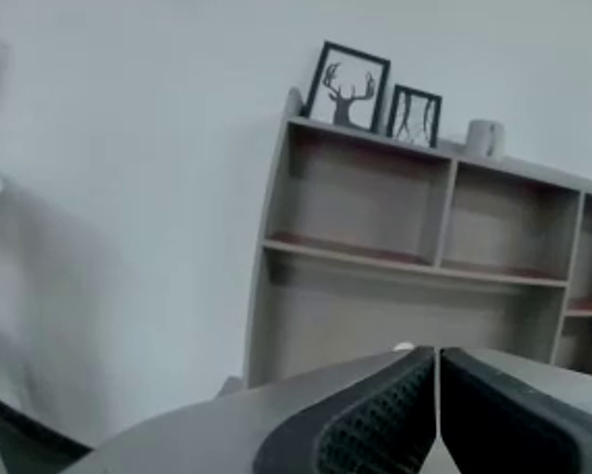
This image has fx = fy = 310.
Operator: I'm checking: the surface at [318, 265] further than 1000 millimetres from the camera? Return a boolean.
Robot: false
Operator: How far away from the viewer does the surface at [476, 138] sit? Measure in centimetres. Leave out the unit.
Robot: 52
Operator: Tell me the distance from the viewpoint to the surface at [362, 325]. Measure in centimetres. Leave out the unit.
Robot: 69
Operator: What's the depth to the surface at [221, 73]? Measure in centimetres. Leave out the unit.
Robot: 68
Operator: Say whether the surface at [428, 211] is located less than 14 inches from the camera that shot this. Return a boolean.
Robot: false
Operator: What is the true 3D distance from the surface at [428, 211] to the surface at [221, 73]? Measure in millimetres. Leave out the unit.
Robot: 543
